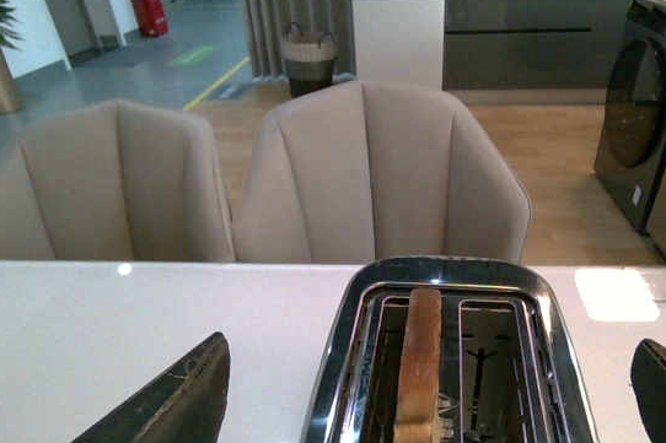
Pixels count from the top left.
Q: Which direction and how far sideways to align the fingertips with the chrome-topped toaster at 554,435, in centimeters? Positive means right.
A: +8
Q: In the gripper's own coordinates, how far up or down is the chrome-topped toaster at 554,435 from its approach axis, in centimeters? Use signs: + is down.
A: +15
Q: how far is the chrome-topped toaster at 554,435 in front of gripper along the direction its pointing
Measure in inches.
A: 4
